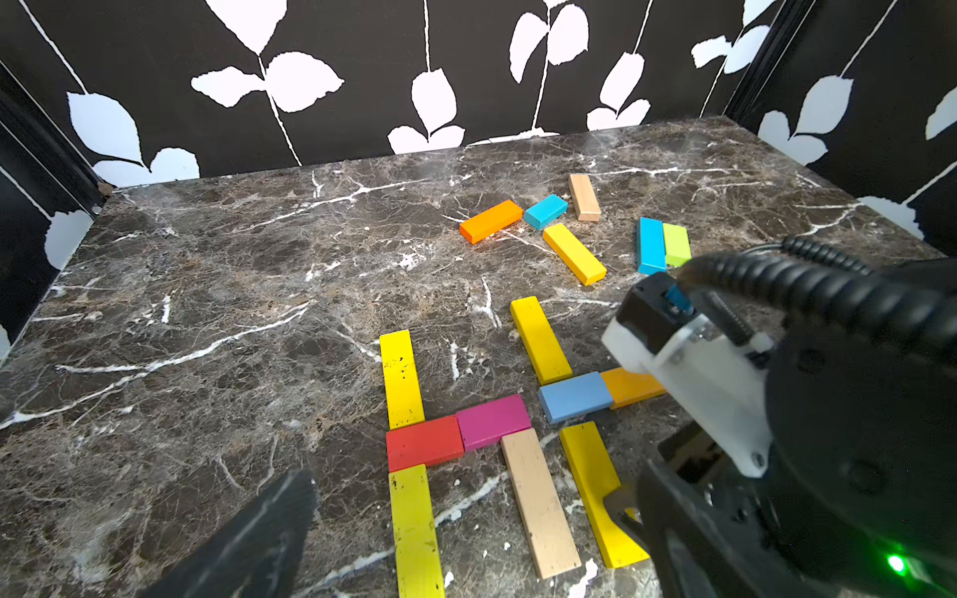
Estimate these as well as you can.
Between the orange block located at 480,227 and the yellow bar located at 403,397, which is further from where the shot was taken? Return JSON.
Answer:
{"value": "orange block"}
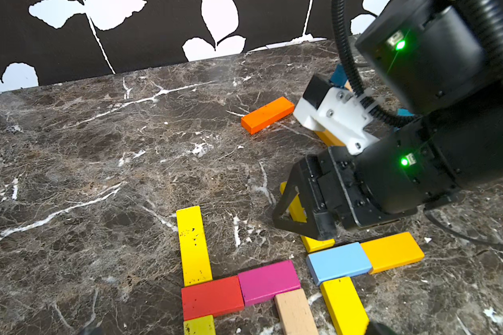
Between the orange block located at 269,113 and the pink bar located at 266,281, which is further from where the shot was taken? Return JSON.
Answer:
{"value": "orange block"}
